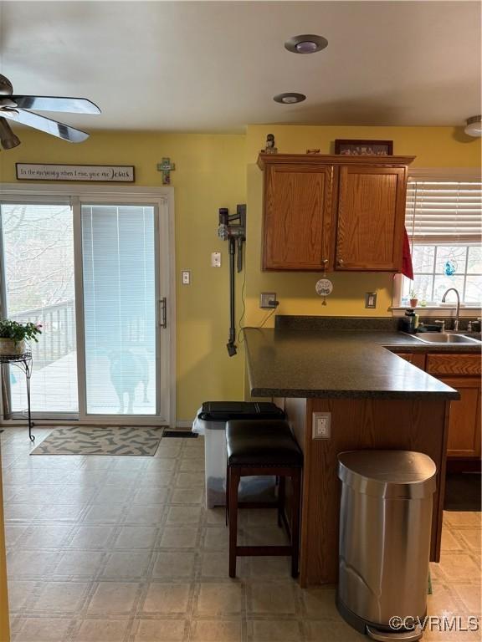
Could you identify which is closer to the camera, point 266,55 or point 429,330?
point 266,55

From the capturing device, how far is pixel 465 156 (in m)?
3.56

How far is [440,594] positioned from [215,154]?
3.37 metres

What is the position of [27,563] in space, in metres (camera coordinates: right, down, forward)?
(-1.05, 1.19, 2.28)

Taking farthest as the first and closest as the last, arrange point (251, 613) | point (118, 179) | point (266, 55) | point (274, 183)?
point (118, 179), point (274, 183), point (266, 55), point (251, 613)

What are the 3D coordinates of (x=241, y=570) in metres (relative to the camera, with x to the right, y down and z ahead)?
(0.00, 1.21, 2.24)

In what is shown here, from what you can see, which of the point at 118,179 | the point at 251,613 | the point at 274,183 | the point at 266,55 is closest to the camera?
the point at 251,613

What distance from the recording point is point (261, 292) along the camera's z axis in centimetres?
361

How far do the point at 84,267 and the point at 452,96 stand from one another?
3.02 m

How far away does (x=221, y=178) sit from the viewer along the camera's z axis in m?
3.91

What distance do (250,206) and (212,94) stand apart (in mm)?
899

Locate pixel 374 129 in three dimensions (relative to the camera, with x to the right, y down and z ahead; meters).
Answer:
(1.00, -1.44, 3.49)

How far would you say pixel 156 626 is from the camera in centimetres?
189

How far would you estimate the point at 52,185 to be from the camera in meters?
3.87

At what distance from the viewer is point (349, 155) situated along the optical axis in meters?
3.24

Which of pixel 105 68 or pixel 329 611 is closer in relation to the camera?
pixel 329 611

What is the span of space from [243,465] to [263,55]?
1.99 m

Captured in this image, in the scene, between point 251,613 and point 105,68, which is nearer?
point 251,613

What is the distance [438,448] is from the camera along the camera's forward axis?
2.11 m

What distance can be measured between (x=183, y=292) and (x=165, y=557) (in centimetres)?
222

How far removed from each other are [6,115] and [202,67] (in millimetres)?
1026

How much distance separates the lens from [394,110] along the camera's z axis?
3154mm

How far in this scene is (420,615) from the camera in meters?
1.83
